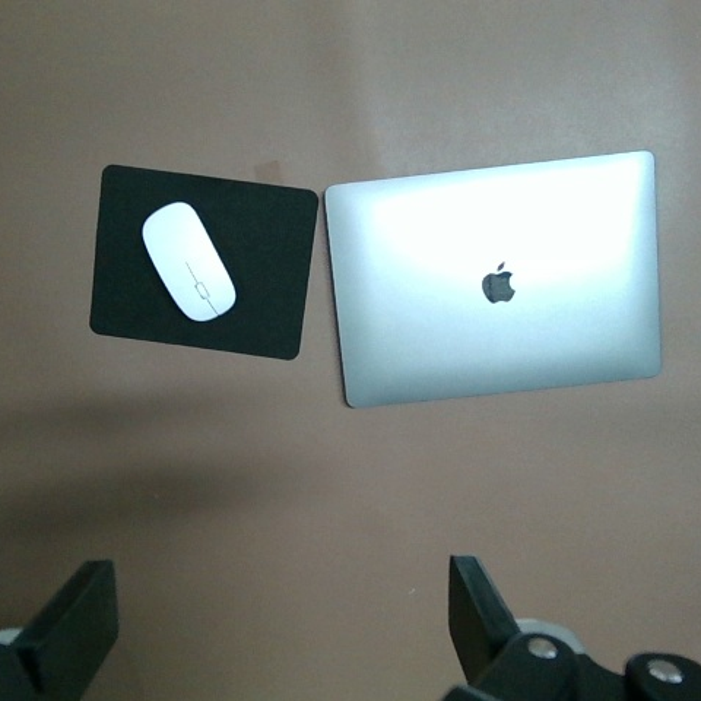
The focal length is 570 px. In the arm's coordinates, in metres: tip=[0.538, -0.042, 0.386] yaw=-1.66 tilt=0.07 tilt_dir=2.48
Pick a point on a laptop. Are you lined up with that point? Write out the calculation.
Laptop: pixel (489, 281)
Where the gripper would land: (326, 361)
Error right in the image: about 0.156 m
Error up in the image: about 0.075 m
Image right, in the arm's axes = (cos(yaw), sin(yaw)) = (cos(-1.66), sin(-1.66)) = (-0.089, -0.996)
Image up, in the arm's axes = (-sin(yaw), cos(yaw)) = (0.996, -0.089)
Move = error right * image right + error up * image up = 0.156 * (-0.089, -0.996) + 0.075 * (0.996, -0.089) = (0.061, -0.162) m
New position = tip + move = (0.538, -0.042) + (0.061, -0.162) = (0.599, -0.204) m
Distance to move = sqrt(0.061^2 + (-0.162)^2) = 0.173 m
Lined up (within 0.02 m)? 0.173 >= 0.02, so no
